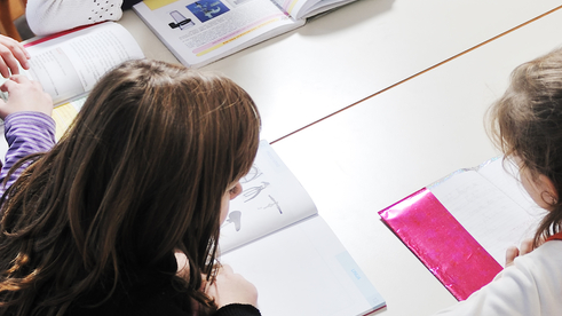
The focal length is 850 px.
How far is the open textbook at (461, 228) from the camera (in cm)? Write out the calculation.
Edges: (419, 258), (516, 166)
Actual span ≈ 20.5 cm
Span in the image = sqrt((516 - 419)^2 + (258 - 166)^2) = 134 px
Depth = focal length * actual span / span in the image = 850 * 20.5 / 134 = 130.0 cm
